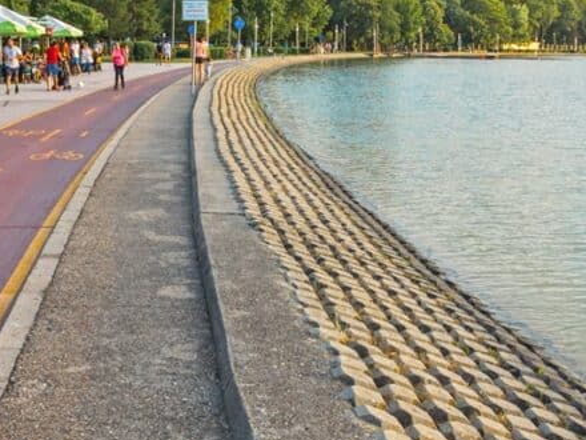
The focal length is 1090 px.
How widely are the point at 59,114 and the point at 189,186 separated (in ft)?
48.1

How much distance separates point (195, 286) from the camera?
9555 mm

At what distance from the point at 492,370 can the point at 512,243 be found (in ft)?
28.2

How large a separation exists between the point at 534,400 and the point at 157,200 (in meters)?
6.71

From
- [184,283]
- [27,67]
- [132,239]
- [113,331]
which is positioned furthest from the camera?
[27,67]

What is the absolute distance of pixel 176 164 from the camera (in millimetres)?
18731

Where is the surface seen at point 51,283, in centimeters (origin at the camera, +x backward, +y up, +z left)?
(-933, -55, 210)

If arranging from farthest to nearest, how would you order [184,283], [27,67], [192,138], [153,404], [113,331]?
[27,67]
[192,138]
[184,283]
[113,331]
[153,404]

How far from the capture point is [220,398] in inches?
260

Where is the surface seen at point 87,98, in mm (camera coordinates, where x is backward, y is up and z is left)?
(-37018, 4170, 7043)

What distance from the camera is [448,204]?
2270 centimetres

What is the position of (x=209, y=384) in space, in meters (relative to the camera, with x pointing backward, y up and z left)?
(-6.85, -1.04, 0.53)

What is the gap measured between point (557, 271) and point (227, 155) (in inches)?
287

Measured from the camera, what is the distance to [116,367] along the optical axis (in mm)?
7071

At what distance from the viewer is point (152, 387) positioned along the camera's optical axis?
6.72 metres

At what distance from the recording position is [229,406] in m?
6.36

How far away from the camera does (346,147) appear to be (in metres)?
34.2

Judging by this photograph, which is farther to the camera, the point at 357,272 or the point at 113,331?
the point at 357,272

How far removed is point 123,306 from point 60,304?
0.50 m

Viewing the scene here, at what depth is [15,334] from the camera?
7.68m

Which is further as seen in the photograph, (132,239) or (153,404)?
(132,239)

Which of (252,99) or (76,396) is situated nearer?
(76,396)

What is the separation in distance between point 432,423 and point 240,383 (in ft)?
4.44
